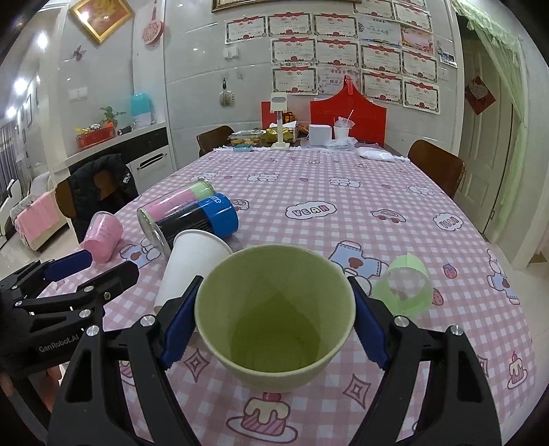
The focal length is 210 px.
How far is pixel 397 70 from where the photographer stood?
0.870 meters

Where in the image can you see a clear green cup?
(405, 285)

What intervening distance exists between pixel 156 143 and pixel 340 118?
50.04 inches

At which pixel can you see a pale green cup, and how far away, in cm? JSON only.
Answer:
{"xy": [275, 309], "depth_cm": 14.4}

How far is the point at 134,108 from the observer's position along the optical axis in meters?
1.171

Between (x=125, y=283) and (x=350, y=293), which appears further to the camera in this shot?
(x=125, y=283)

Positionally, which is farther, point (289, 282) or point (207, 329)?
point (289, 282)

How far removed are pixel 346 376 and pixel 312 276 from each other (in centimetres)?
11.0

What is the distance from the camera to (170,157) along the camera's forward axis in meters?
1.501

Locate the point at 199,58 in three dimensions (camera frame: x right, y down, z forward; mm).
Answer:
(-511, -1153, 1077)

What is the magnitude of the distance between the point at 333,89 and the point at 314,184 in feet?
3.126

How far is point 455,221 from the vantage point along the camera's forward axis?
0.327 m

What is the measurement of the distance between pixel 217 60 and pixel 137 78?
75.1 cm

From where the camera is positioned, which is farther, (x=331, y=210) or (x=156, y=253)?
(x=331, y=210)

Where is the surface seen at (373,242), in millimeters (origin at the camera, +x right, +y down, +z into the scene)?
(154, 27, 297)

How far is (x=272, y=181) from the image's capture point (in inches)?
20.41

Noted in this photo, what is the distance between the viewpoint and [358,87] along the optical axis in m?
1.009

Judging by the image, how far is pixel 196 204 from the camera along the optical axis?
278mm

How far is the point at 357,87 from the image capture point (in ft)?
3.319
